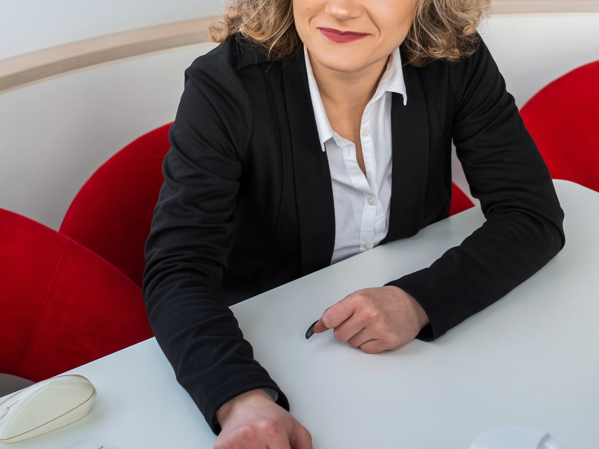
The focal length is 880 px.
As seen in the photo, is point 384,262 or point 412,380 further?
point 384,262

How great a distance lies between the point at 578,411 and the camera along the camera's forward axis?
1.00m

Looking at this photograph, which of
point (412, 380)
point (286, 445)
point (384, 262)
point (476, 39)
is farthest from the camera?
point (476, 39)

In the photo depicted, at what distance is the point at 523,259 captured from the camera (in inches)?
51.6

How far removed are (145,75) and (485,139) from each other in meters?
0.87

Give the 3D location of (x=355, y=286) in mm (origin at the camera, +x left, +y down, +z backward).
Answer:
(-86, 93, -1319)

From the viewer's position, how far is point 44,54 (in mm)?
2031

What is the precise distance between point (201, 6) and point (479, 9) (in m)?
1.00

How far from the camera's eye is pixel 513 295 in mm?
1287

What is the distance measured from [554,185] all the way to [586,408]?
75 cm

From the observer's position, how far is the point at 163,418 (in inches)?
41.9

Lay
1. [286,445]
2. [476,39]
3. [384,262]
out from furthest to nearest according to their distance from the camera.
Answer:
[476,39] > [384,262] > [286,445]

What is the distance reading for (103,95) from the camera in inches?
79.6

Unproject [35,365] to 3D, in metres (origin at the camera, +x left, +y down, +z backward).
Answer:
(0.45, 0.24, -1.54)

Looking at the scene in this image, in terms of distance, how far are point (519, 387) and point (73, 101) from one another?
4.19 ft

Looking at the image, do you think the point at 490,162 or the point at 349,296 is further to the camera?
the point at 490,162

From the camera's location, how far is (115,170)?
71.4 inches

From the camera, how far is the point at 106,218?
1796mm

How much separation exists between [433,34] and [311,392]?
0.77 m

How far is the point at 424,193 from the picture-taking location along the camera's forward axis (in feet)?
5.36

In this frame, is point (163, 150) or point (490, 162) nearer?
point (490, 162)

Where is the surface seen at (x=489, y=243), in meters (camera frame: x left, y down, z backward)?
(-0.29, 0.03, -1.30)

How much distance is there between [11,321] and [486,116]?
2.99 feet
